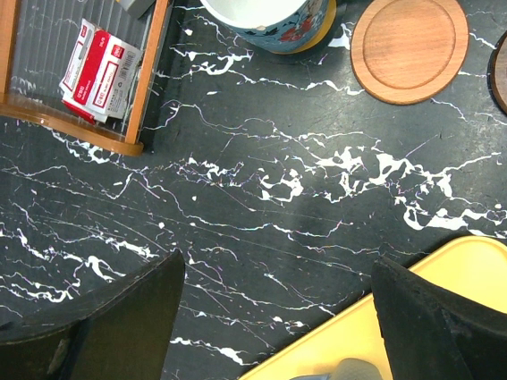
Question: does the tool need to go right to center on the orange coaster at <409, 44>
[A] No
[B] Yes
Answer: [B] Yes

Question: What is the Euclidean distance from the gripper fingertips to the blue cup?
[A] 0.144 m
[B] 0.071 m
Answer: [A] 0.144 m

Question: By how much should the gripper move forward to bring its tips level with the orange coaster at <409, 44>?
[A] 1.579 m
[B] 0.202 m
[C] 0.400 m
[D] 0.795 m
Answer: [B] 0.202 m

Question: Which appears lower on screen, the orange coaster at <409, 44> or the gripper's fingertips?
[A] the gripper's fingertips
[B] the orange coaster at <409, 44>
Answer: [A] the gripper's fingertips

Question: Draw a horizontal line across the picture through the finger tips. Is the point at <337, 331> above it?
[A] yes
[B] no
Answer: [B] no

